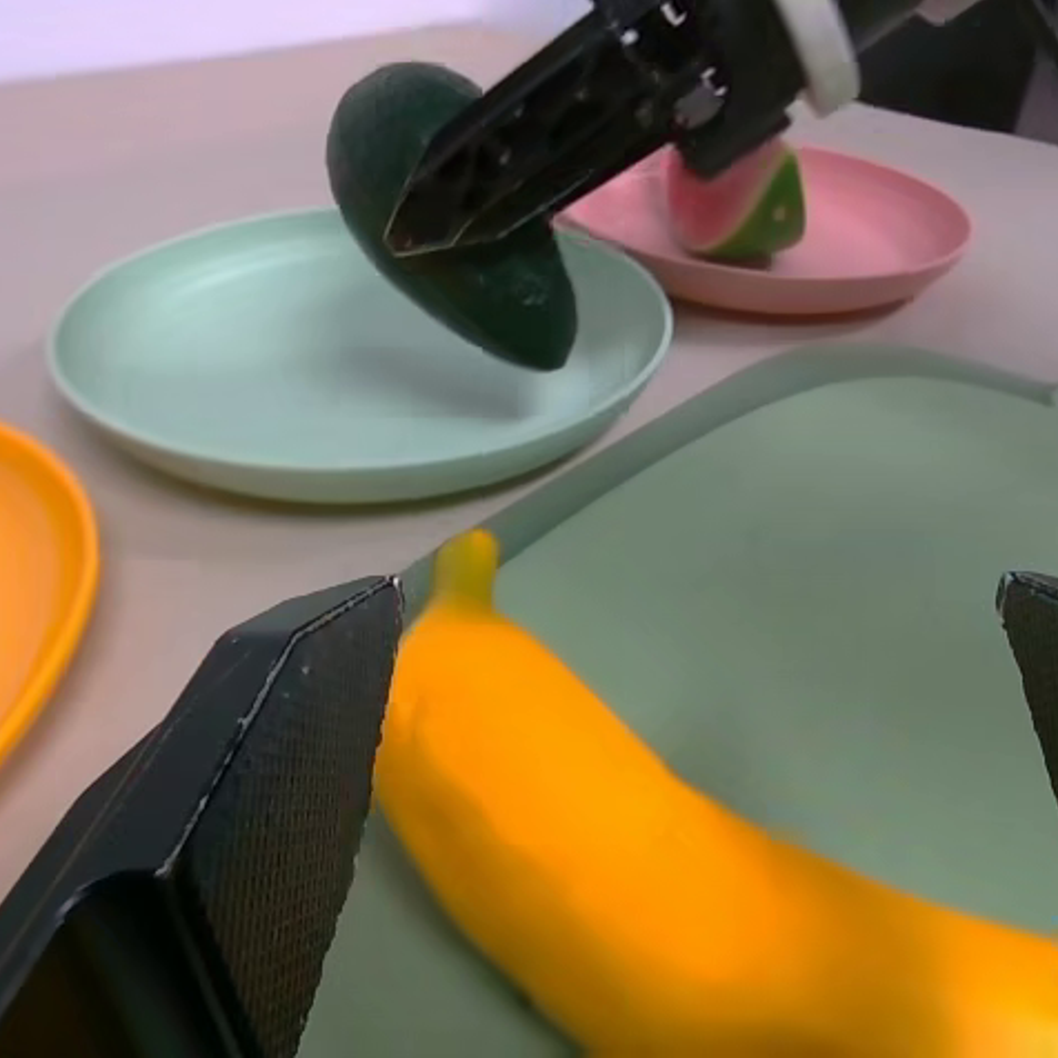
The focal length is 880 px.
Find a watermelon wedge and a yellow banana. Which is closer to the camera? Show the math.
Watermelon wedge: pixel (745, 214), depth ≈ 34.7 cm
Yellow banana: pixel (770, 979), depth ≈ 11.9 cm
Comparison: 11.9 < 34.7
Closer to the camera: yellow banana
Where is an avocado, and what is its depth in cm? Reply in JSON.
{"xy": [503, 292], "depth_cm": 24.3}
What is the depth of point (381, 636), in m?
0.093
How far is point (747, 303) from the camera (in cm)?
33.6
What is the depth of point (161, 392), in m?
0.271
